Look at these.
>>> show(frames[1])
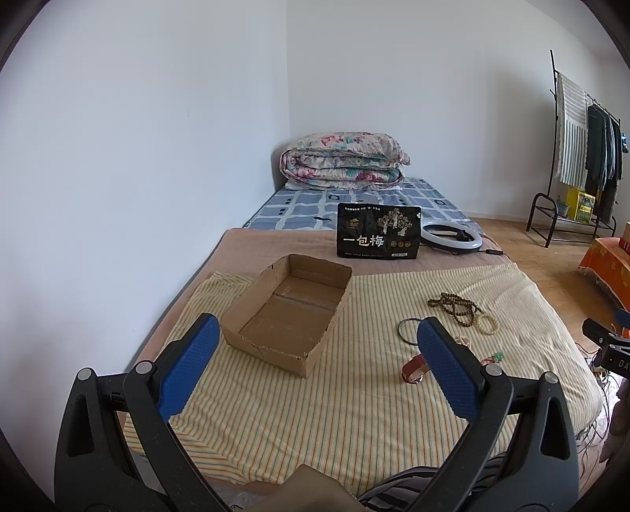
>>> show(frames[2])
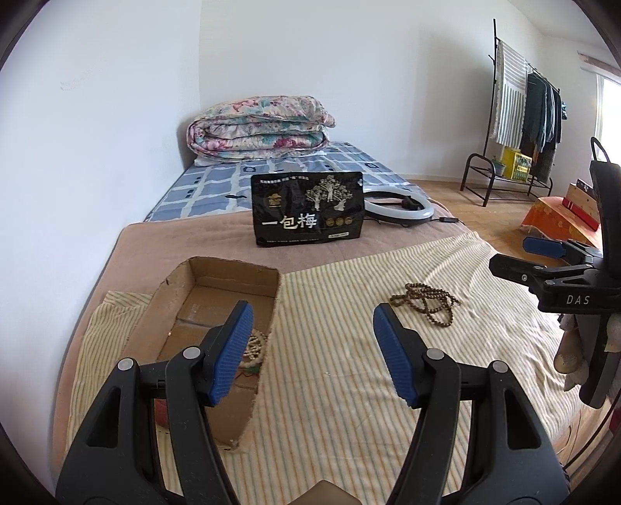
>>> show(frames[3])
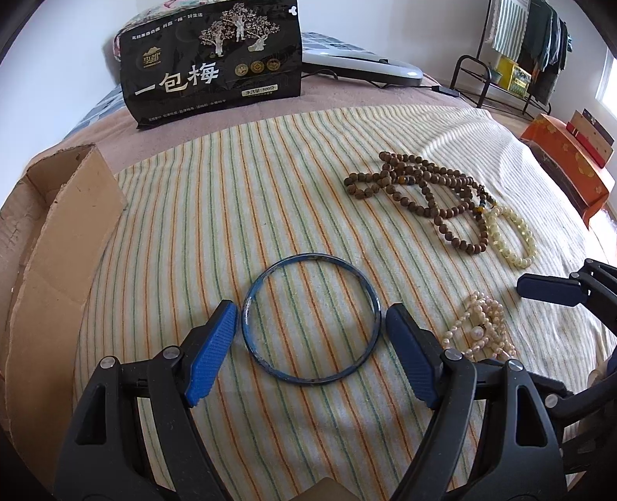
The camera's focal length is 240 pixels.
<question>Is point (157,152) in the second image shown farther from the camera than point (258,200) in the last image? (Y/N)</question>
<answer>Y</answer>
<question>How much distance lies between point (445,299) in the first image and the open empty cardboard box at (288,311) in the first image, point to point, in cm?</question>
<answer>34.5</answer>
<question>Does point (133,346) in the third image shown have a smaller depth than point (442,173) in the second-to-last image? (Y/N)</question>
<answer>Y</answer>
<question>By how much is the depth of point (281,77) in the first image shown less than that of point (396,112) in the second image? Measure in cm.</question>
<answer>25.5</answer>
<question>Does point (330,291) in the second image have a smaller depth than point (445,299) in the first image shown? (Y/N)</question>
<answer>Y</answer>
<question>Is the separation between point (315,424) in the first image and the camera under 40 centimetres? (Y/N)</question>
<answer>Y</answer>
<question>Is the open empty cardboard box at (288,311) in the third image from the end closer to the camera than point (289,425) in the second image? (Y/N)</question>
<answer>N</answer>
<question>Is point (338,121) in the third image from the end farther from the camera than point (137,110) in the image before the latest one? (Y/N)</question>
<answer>Y</answer>
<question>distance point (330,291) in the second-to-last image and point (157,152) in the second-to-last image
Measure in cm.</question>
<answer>83.3</answer>
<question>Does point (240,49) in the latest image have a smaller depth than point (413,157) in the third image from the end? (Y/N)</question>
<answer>Y</answer>
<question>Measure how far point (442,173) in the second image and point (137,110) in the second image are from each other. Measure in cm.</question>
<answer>230.5</answer>
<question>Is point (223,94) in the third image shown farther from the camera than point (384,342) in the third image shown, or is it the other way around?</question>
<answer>point (223,94) in the third image shown</answer>
